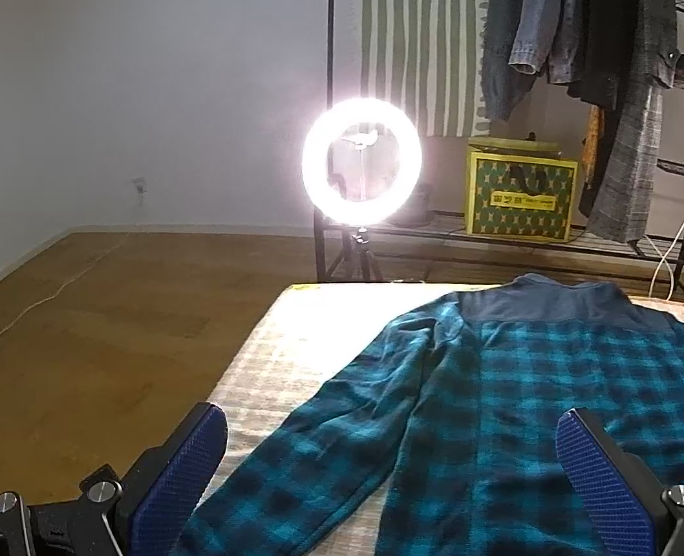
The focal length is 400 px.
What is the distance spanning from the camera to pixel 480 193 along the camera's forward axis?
115.9 cm

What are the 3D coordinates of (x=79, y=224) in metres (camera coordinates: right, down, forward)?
(-1.713, -0.362, 2.171)

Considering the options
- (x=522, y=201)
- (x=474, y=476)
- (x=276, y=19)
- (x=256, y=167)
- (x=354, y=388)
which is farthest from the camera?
(x=256, y=167)

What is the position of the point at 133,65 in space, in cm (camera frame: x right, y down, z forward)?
(-110.0, -109.0, 163.8)

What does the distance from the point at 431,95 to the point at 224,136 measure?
38.66 inches

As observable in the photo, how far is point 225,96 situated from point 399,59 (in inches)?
33.90

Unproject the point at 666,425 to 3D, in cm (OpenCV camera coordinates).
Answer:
(43.2, 19.7, 37.7)

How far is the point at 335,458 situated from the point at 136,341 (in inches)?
40.24

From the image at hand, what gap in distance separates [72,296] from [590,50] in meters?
2.08

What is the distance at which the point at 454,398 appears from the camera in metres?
0.49

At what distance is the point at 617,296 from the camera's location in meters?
0.66

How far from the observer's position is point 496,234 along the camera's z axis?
1198 millimetres

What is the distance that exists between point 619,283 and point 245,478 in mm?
1595

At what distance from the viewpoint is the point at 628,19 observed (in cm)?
67.7

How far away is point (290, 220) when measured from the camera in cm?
178.2

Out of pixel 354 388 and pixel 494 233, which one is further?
pixel 494 233

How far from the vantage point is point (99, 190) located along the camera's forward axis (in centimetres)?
201.5

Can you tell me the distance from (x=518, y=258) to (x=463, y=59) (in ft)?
2.83

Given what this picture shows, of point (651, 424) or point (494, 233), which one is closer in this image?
point (651, 424)

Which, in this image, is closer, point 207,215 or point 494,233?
point 494,233

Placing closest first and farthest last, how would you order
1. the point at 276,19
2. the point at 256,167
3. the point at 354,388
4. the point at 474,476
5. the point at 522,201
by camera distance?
the point at 474,476, the point at 354,388, the point at 522,201, the point at 276,19, the point at 256,167

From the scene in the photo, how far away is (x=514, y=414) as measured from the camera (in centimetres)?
46.0

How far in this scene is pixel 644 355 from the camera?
1.693 ft
